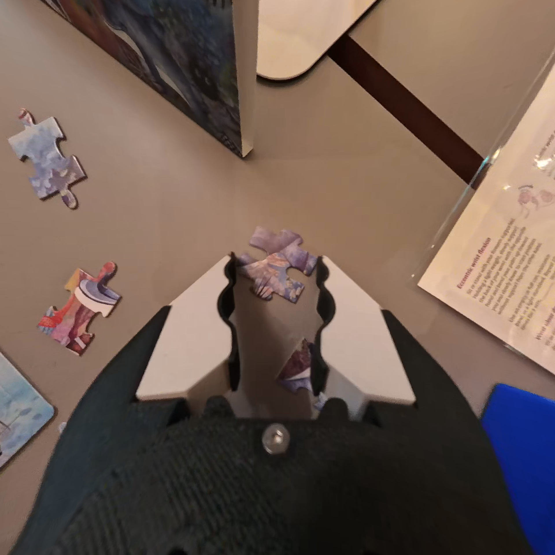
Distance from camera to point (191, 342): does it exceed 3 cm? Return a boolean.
True

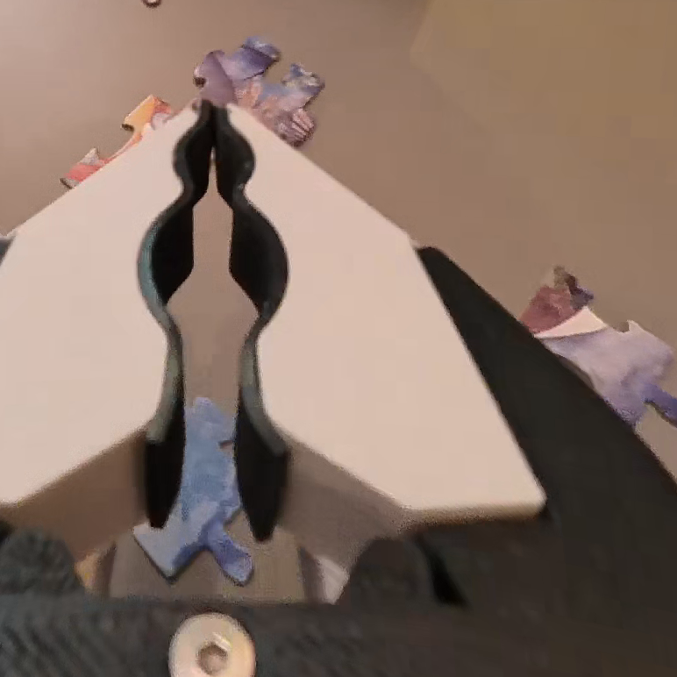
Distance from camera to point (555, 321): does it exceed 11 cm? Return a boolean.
True

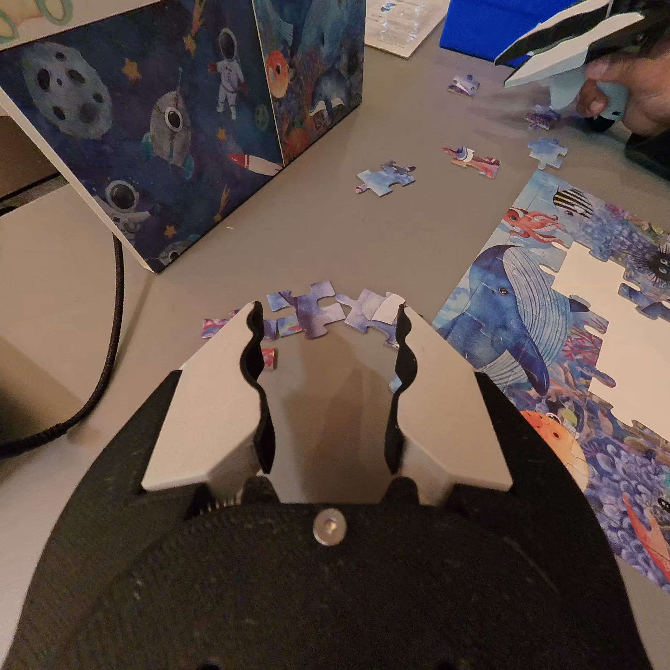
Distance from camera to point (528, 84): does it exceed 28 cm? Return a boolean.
True

